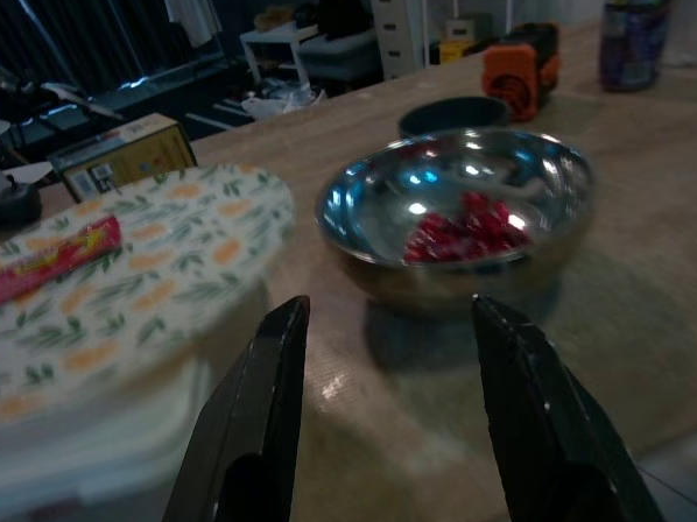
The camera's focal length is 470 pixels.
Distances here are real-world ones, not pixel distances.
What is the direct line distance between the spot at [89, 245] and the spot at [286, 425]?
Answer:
213 mm.
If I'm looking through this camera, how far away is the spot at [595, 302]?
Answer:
265 mm.
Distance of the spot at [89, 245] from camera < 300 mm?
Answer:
Yes.
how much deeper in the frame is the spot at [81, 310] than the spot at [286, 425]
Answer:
127 mm.
